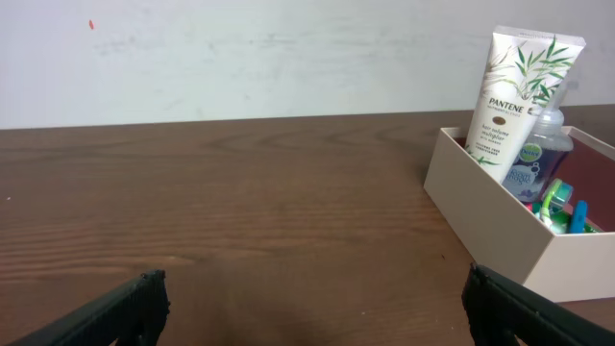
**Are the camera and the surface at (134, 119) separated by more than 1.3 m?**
no

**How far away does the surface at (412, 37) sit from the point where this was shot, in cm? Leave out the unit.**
58.3

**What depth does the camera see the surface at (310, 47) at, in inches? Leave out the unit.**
21.9

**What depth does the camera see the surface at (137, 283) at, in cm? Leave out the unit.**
8.3

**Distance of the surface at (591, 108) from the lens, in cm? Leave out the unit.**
75.4

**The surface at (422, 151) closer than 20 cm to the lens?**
no

